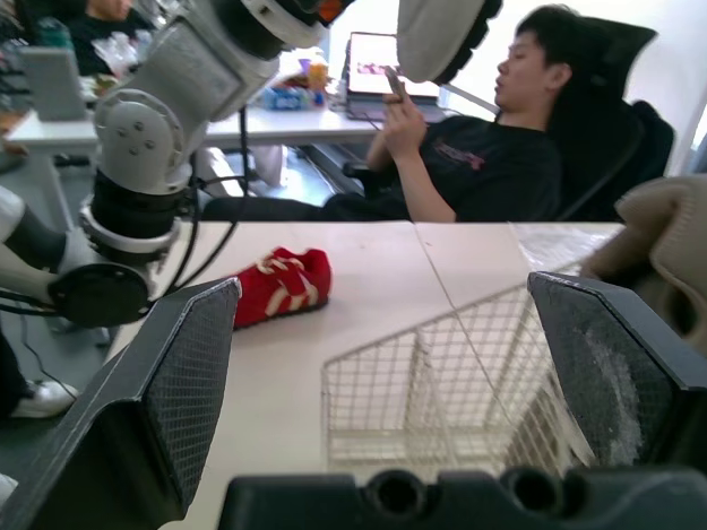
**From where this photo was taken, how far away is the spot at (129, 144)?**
Somewhere near 10.2 in.

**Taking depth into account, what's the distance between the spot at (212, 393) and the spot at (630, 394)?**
It comes to 2.8 in.

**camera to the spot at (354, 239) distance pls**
Depth: 26.8 in.

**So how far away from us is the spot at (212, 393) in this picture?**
3.3 in, roughly.

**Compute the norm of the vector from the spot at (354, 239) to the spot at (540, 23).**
Somewhere around 26.6 in.

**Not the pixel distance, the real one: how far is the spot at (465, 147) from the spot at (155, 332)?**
I get 40.3 in.

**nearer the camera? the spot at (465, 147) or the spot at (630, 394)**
The spot at (630, 394) is closer.

